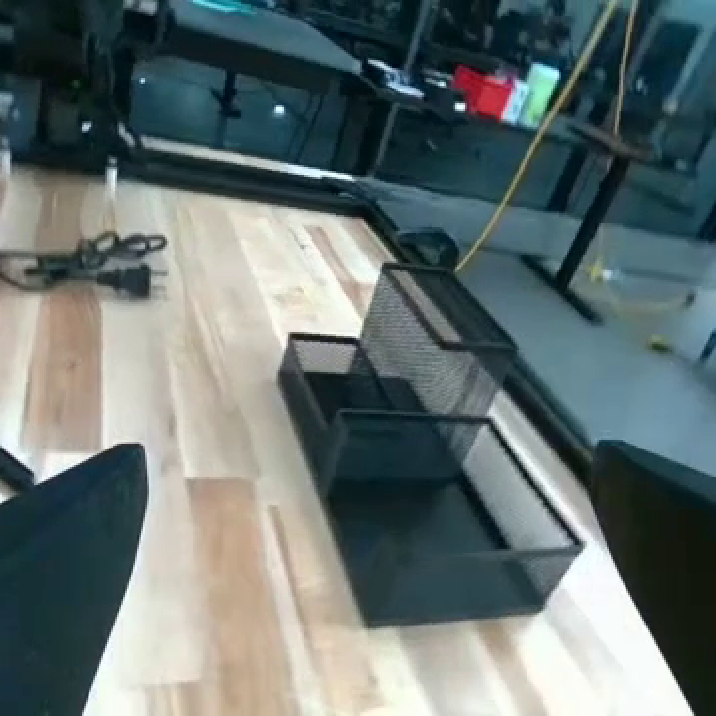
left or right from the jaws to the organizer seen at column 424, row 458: right
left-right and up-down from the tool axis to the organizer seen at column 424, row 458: right 55 millimetres and down 141 millimetres
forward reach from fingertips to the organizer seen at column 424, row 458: 257 millimetres
